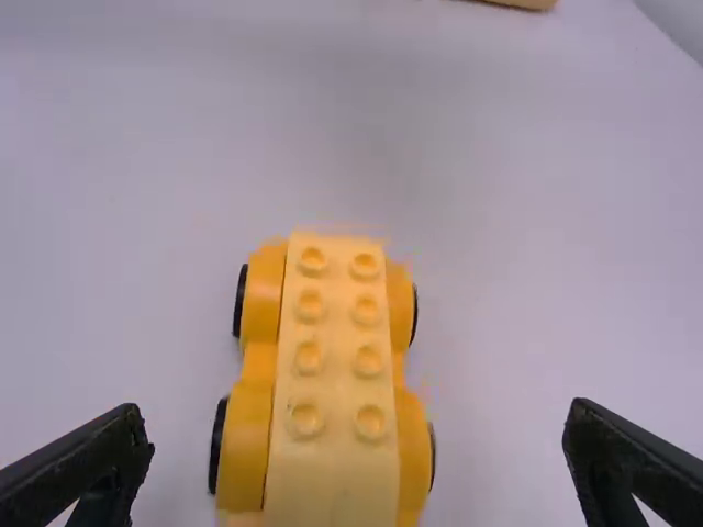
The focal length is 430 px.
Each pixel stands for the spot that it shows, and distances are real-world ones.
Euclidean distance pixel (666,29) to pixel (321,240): 52.4 centimetres
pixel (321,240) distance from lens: 14.1 centimetres
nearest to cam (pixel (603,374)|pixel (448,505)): pixel (448,505)
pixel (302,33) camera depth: 29.9 centimetres
